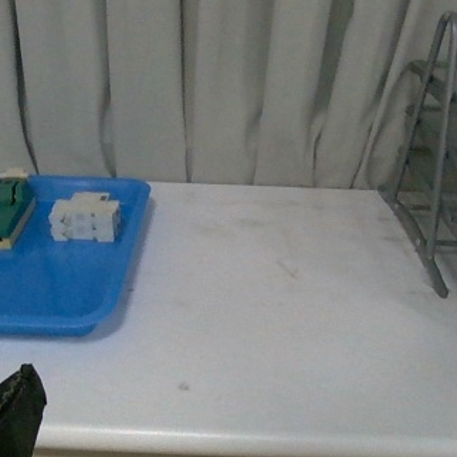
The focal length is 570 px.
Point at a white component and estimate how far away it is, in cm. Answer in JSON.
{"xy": [85, 217], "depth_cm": 65.8}
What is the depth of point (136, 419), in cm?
43.8
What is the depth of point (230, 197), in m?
0.789
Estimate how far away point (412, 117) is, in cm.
68.0
